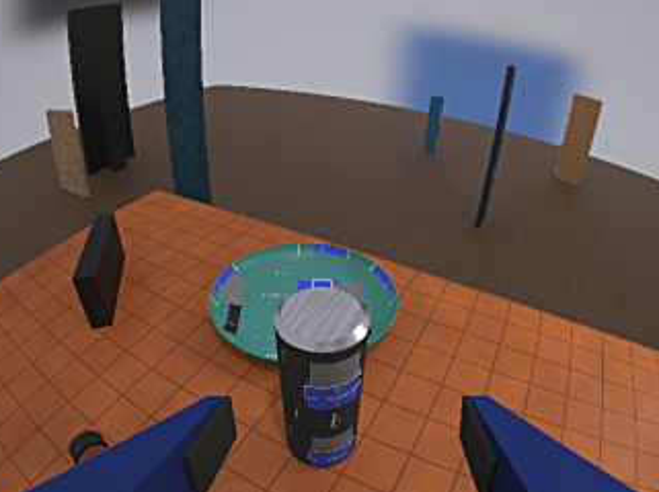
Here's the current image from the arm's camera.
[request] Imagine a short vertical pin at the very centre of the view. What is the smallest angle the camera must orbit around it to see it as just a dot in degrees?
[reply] 58 deg
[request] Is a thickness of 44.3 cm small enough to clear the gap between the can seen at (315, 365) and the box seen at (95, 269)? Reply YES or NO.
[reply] NO
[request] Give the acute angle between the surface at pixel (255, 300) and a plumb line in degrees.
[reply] 90 deg
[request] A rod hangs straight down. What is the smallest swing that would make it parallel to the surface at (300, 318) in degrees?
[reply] 90 deg
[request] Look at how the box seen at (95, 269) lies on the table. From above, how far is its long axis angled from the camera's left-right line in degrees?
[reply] 73 deg
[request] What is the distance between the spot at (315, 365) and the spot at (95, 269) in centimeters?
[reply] 27.8 cm
